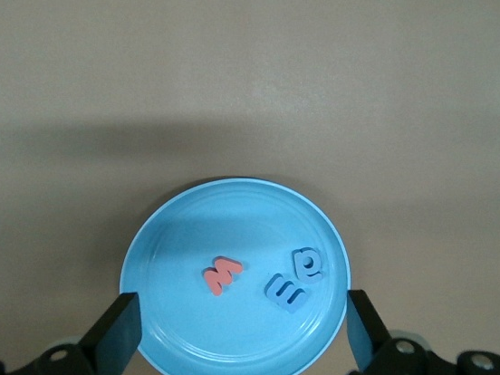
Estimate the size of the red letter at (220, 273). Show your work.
Real span ≈ 3.1 cm
Edges: (209, 286), (233, 260)
Apparent span = sqrt((233 - 209)^2 + (286 - 260)^2) = 35 px
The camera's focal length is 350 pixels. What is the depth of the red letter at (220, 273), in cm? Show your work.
Distance = focal length * real span / apparent span = 350 * 3.1 / 35 = 31.0 cm
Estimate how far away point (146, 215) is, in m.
0.306
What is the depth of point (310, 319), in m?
0.326
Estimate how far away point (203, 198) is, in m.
0.296
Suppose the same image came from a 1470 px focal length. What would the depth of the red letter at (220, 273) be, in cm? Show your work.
Distance = focal length * real span / apparent span = 1470 * 3.1 / 35 = 130.2 cm
